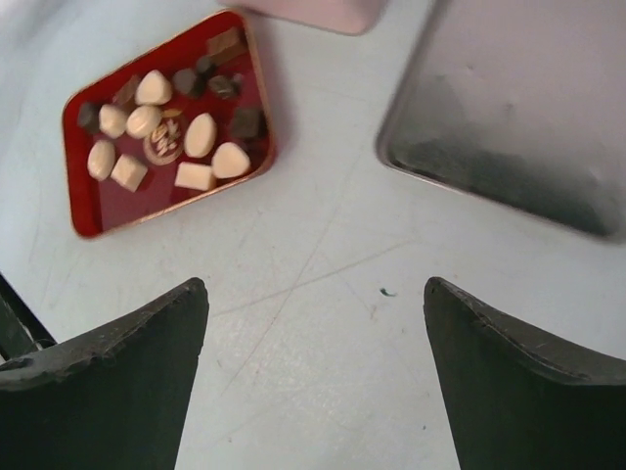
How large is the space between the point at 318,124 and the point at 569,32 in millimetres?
195

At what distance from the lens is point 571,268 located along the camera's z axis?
10.86 inches

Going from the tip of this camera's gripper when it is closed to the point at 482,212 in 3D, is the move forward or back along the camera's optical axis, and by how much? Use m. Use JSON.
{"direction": "forward", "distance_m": 0.152}

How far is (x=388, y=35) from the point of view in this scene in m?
0.346

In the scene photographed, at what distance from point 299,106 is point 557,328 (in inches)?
10.35

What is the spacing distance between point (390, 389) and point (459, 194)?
15.2 centimetres

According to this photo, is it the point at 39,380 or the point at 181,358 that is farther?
the point at 181,358

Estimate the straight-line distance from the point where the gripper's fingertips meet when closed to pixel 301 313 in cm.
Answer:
20.1

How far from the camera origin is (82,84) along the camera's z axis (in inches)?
18.92

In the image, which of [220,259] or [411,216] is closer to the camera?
[411,216]

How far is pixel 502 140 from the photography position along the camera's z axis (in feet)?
0.990

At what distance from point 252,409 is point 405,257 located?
7.04 inches

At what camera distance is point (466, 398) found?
4.24 inches

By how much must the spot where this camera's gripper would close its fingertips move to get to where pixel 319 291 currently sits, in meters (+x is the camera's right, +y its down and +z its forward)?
(0.005, 0.027, 0.192)

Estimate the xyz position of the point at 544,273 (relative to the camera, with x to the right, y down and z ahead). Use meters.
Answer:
(0.156, 0.026, 0.282)

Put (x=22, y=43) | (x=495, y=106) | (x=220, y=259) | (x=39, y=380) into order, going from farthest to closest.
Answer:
(x=22, y=43)
(x=220, y=259)
(x=495, y=106)
(x=39, y=380)

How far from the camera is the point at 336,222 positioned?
343mm

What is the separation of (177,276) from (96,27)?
1.043ft

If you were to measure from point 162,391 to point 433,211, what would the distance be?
250 millimetres

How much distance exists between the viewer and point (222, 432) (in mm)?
359

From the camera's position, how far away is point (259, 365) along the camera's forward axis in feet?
1.158

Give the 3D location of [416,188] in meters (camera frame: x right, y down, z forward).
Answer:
(0.079, -0.036, 0.322)

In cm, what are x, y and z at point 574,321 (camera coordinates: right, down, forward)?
(17.1, 5.6, 27.1)

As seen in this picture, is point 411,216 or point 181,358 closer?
point 181,358

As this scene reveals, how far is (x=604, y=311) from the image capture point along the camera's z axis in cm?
26.6

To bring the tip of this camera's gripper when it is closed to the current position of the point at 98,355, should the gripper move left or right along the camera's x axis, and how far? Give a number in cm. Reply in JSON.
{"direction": "left", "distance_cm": 4.2}

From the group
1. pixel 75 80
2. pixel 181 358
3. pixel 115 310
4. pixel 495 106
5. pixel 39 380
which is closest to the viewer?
pixel 39 380
